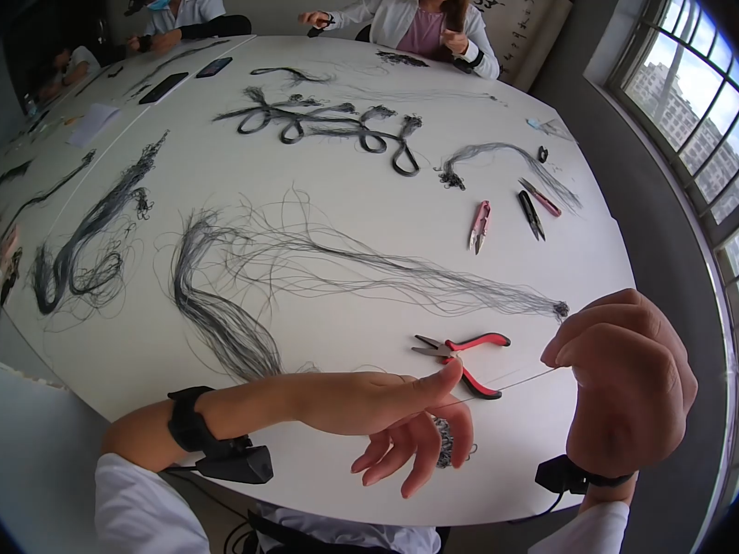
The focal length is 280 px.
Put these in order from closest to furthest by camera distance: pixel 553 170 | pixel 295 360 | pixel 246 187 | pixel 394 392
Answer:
1. pixel 394 392
2. pixel 295 360
3. pixel 246 187
4. pixel 553 170

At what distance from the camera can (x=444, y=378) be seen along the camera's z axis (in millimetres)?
145

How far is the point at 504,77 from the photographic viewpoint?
1.28m

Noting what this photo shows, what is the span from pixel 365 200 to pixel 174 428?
1.114 ft

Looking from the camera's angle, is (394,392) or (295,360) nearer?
(394,392)

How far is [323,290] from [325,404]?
0.18 m

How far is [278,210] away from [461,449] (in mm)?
334

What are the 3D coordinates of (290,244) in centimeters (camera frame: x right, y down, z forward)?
(-9.5, -3.9, 33.1)

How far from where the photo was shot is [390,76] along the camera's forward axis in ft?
2.03

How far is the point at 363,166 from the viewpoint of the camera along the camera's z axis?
40.7 cm

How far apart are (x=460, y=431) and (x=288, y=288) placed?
0.23 m

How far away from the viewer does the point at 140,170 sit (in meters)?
0.35

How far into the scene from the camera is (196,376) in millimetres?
247

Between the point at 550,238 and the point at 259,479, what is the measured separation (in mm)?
517

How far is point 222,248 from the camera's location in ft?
1.03

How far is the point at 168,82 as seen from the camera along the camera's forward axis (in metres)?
0.52

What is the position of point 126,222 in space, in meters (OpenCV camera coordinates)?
(-0.365, -0.085, 0.307)

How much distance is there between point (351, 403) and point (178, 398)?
0.446 feet

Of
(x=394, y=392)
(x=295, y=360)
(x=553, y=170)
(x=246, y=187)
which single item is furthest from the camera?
(x=553, y=170)

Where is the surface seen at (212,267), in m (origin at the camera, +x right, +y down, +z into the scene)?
(-0.187, -0.012, 0.303)

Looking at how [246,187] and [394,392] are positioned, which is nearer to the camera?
[394,392]

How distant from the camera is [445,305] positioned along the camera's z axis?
13.01 inches
